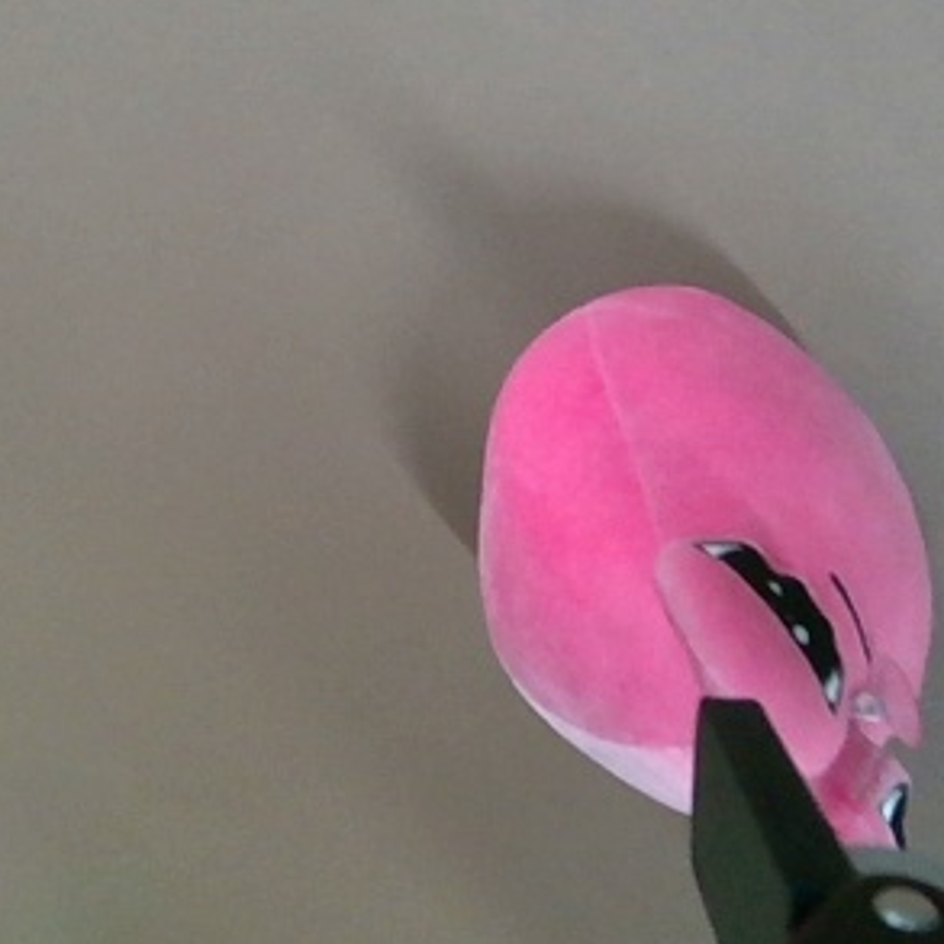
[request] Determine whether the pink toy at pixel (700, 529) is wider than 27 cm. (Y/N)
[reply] N.
